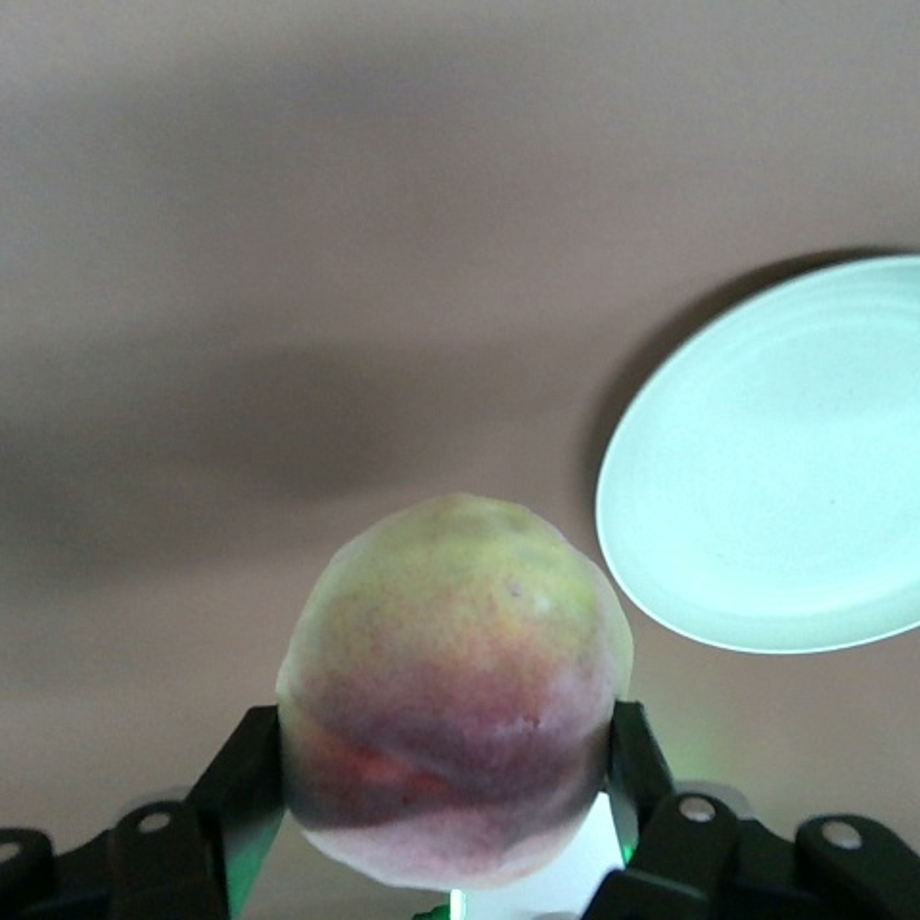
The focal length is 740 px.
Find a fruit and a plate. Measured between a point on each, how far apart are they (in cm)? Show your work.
Fruit: at (455, 675), depth ≈ 12.8 cm
Plate: at (863, 445), depth ≈ 35.0 cm
Offset in the image plane ≈ 18.7 cm
Depth offset = 35.0 - 12.8 = 22.2 cm
Straight-line distance = sqrt(offset in the image plane^2 + depth offset^2) = sqrt(18.7^2 + 22.2^2) = 29.0 cm
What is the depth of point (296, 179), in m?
0.284
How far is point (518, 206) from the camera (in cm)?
29.0
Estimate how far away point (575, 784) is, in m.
0.136
